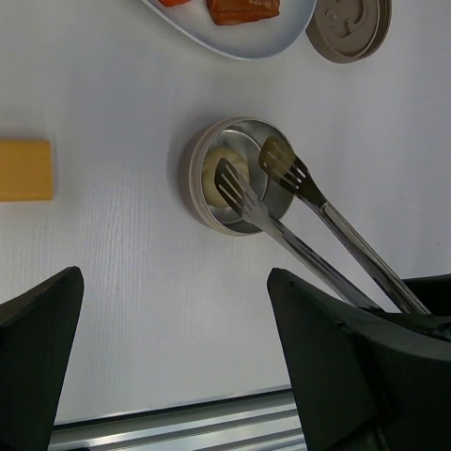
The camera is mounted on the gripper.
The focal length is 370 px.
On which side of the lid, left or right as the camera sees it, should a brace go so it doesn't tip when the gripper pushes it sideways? right
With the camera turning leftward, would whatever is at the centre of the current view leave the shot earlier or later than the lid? later
